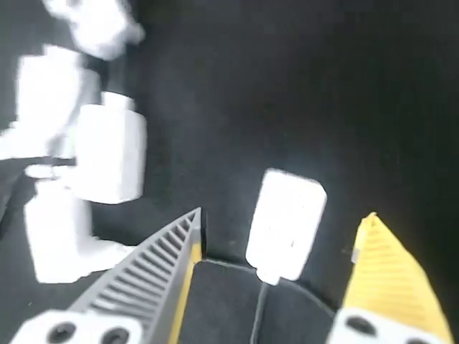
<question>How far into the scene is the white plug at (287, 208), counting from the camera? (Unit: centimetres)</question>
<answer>17.7 centimetres</answer>
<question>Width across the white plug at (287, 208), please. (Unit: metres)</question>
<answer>0.035 metres</answer>
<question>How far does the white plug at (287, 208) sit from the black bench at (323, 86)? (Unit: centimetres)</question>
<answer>6.7 centimetres</answer>
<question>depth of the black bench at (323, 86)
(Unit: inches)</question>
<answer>6.7 inches</answer>
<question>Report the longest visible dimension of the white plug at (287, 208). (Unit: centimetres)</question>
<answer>6.3 centimetres</answer>
